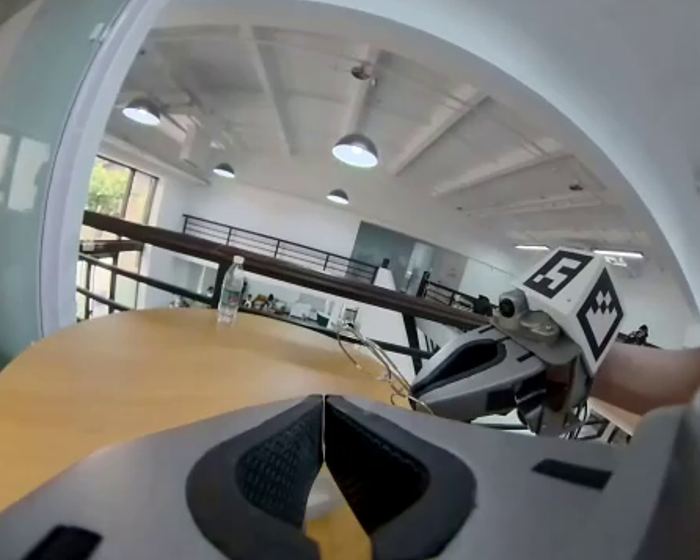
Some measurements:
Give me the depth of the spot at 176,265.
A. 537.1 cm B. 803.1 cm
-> A
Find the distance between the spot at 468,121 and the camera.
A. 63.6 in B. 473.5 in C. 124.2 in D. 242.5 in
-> C
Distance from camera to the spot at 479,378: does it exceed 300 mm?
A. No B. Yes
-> A
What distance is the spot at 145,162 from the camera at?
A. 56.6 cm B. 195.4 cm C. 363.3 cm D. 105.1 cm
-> C
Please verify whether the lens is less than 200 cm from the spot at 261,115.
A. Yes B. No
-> B
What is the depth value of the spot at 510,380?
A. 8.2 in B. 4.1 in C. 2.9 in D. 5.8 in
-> D
